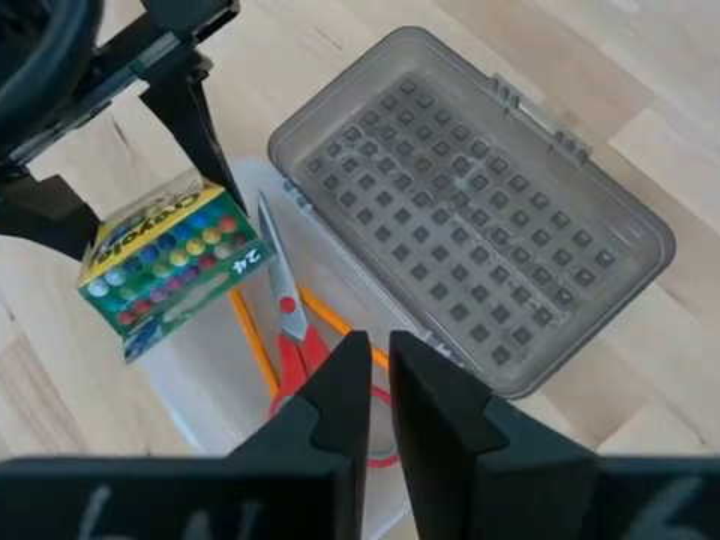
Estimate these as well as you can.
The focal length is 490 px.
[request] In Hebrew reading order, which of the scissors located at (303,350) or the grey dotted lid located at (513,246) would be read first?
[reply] The grey dotted lid.
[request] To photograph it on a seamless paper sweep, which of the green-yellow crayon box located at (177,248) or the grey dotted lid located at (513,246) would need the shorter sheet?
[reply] The green-yellow crayon box.
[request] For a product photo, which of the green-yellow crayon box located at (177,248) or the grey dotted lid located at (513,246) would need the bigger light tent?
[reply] The grey dotted lid.
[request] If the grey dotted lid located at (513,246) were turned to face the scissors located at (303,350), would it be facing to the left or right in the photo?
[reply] Left.
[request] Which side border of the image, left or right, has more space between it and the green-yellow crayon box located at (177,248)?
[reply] Right.
